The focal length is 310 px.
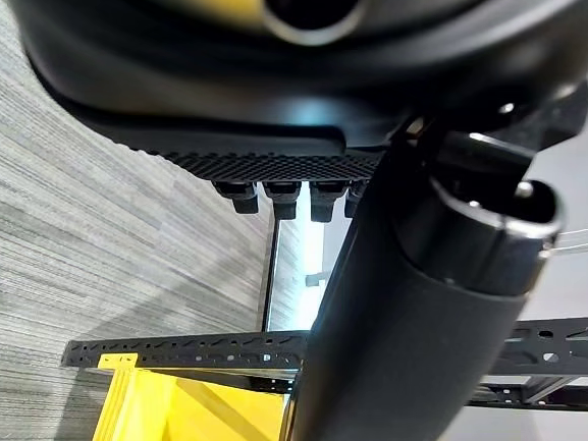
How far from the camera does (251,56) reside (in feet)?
0.160

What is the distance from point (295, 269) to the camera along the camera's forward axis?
3.994ft

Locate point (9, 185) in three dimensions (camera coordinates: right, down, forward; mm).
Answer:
(-463, -55, 518)

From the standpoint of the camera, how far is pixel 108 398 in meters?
0.441

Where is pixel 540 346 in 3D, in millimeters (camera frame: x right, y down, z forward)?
(233, 119, 269)

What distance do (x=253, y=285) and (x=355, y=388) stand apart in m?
0.978

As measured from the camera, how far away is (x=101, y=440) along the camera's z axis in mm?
407

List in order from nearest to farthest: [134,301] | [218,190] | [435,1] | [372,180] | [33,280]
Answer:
[435,1] → [372,180] → [218,190] → [33,280] → [134,301]

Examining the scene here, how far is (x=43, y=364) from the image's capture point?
1.649 feet

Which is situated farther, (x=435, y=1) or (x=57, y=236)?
(x=57, y=236)

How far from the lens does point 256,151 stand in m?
0.069

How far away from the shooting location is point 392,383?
6.3cm

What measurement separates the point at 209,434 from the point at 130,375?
0.196 metres

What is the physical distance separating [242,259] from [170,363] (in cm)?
57.0

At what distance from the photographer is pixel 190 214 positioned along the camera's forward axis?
2.747 feet

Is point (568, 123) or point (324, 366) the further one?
point (324, 366)

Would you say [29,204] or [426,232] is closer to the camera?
[426,232]

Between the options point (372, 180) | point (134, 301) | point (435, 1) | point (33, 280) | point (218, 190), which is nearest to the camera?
point (435, 1)

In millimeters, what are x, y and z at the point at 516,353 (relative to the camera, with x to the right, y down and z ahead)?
(213, 128, 273)

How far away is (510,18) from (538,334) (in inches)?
13.41

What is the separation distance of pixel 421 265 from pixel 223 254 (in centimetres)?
90.4

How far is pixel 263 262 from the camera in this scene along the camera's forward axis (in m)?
1.091

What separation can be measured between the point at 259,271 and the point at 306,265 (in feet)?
0.989
